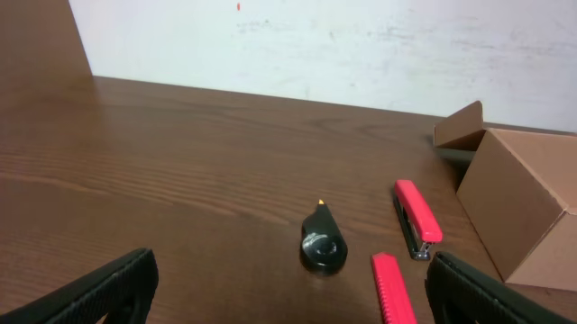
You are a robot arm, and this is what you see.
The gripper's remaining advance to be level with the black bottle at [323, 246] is 14.4cm.
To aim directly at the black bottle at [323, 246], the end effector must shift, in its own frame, down.
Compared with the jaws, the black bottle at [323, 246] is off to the right.
